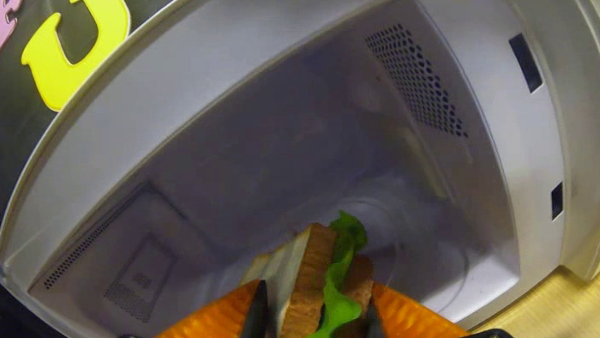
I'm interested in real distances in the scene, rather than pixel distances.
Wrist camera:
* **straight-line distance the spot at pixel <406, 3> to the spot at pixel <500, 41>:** 34 mm
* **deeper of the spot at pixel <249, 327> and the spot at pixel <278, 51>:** The spot at pixel <249, 327>
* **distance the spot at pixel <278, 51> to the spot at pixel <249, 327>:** 110 mm
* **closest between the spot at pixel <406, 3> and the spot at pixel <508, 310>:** The spot at pixel <406, 3>
